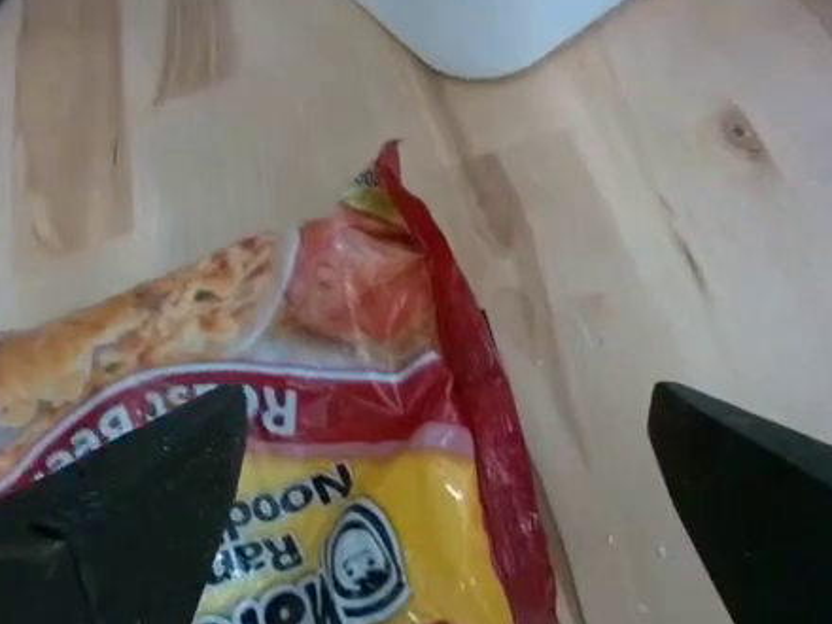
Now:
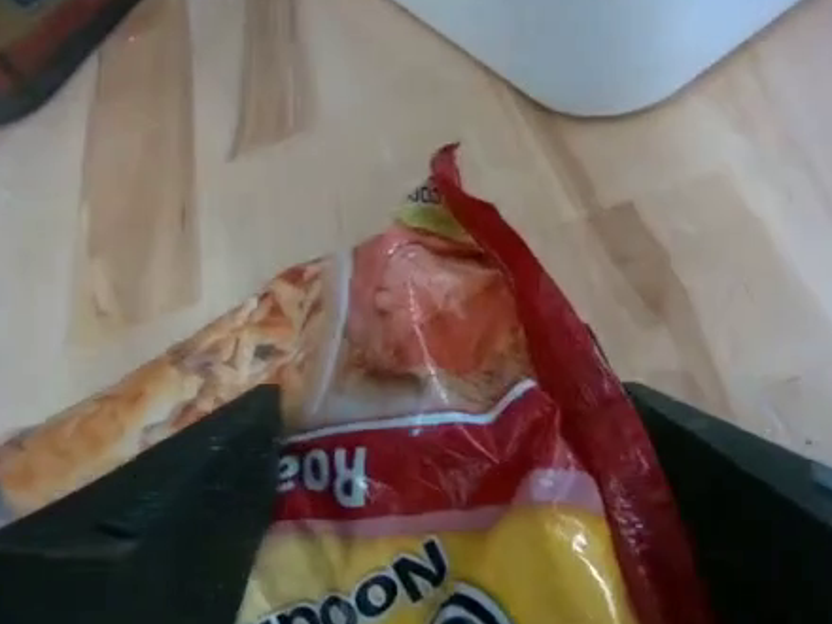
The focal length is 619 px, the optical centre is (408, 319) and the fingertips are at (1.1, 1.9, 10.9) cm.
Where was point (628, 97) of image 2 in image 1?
[502, 63]
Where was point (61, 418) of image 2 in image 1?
[33, 333]
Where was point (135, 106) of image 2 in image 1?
[64, 45]
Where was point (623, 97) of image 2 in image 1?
[497, 63]
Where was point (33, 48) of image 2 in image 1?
out of view
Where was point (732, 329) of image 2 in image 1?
[560, 258]
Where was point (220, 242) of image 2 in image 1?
[150, 182]
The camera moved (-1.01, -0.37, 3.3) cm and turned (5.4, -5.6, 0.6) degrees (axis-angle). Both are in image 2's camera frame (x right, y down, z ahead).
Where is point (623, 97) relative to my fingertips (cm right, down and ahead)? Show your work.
Same point in image 1: (497, 63)
Lens distortion: small
Corrected for the turn = (497, 63) rotated by (-5.4, 5.6, -0.6) degrees = (553, 124)
Parallax in x = 553 - 623 = -70 px
Pixels from centre = 553 - 408 = 145 px
Depth = (focal length * move right - pixels from centre * move ahead) / parallax = (619 * (-1.01) - 145 * 3.3) / (-70) = (-625.19 - 478.5) / (-70) = -1103.69 / (-70) = 15.8 cm
Right of the camera = (x - centre x) * depth / focal length = (623 - 408) * 15.8 / 619 = 5.5 cm
Down from the camera = (y - centre y) * depth / focal length = (97 - 319) * 15.8 / 619 = -5.7 cm
Offset = (right, down, depth) - fingertips = (5.5, -5.7, 15.8) - (1.1, 1.9, 10.9) = (4.4, -7.6, 4.9) cm
Would closing now pinch that exact spot? no
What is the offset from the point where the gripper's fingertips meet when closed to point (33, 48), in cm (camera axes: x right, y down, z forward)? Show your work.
Same point in image 1: out of view, so can't triangulate
Depth ~ 22.7 cm
Right of the camera ~ -14.0 cm
Down from the camera ~ -10.1 cm
Offset = (right, down, depth) - fingertips = (-14.0, -10.1, 22.7) - (1.1, 1.9, 10.9) = (-15.1, -12.0, 11.8) cm
Would closing now pinch that exact spot? no
